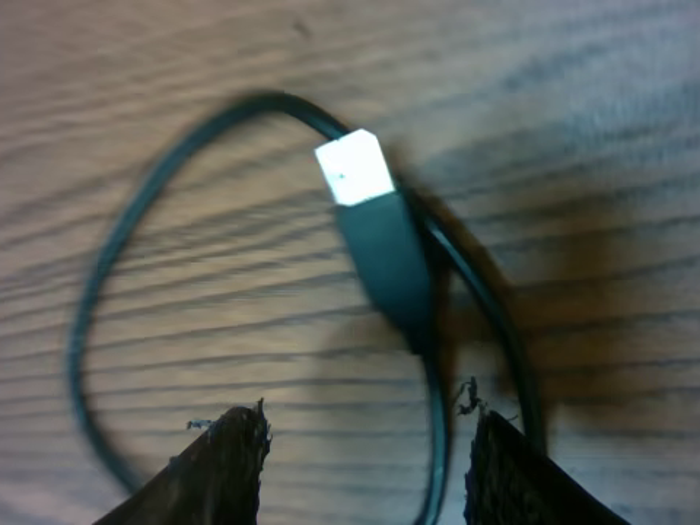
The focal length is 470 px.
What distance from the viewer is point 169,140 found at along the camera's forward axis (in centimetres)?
13.7

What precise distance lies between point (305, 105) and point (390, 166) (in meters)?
0.03

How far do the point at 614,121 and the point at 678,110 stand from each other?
12 millimetres

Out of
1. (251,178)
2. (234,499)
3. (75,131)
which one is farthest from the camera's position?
(75,131)

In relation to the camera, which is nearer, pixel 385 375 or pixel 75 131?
pixel 385 375

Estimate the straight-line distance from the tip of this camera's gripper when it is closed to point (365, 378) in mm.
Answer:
27

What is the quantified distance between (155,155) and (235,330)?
56mm

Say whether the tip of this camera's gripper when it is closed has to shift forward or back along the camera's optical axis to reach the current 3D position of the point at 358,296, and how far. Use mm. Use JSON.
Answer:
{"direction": "forward", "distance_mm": 25}

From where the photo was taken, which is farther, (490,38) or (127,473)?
(127,473)

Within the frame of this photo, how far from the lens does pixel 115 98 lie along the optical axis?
14.4 centimetres

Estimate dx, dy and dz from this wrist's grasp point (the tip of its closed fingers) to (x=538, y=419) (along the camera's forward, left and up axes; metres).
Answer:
(0.010, -0.038, -0.001)

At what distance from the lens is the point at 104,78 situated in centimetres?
14.4

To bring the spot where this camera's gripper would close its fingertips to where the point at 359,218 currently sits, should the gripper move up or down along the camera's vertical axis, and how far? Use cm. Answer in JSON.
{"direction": "up", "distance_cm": 4.4}

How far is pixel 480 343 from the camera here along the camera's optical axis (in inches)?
4.30

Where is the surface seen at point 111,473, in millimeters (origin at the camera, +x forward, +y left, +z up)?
(160, 79, -70)

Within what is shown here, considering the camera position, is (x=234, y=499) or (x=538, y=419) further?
(x=538, y=419)

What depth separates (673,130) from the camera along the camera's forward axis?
91 millimetres

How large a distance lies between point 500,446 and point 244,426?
0.141 feet

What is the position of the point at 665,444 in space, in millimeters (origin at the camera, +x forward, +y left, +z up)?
(97, -67, -39)

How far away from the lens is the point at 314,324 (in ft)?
0.41

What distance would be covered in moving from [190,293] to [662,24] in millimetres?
132

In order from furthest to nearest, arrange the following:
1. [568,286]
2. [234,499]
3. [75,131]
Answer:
1. [75,131]
2. [568,286]
3. [234,499]

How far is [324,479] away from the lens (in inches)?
5.10

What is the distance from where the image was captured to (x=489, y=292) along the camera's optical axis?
106 mm

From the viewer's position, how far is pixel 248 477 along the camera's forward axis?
0.265 ft

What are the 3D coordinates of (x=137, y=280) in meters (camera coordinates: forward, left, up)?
(0.147, 0.064, -0.006)

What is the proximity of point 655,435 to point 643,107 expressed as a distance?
69mm
